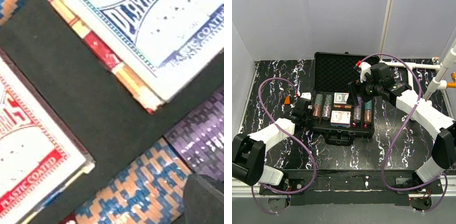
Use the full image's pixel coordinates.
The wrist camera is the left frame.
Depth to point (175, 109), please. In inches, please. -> The depth is 10.7 in.
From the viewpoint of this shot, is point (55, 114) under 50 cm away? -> yes
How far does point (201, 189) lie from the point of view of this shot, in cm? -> Approximately 13.5 cm.
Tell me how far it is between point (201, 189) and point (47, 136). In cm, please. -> The distance is about 13.2 cm.
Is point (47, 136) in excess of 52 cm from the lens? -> no
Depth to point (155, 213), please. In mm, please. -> Looks like 263 mm.
